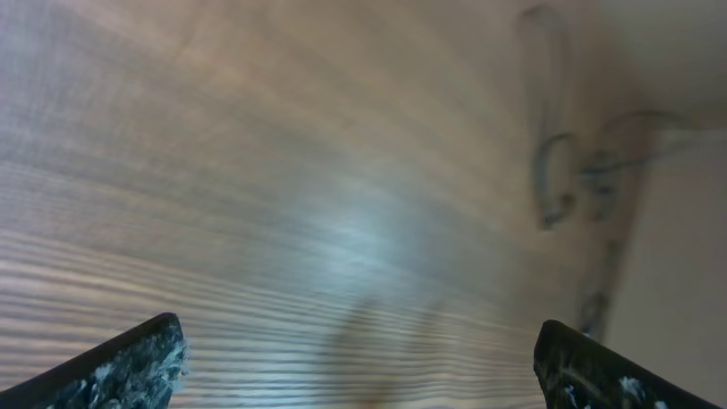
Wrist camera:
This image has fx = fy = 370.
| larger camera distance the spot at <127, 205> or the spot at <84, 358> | The spot at <127, 205>. |
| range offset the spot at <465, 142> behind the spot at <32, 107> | 8.6 inches. |
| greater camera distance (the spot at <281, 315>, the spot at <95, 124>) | The spot at <281, 315>. |
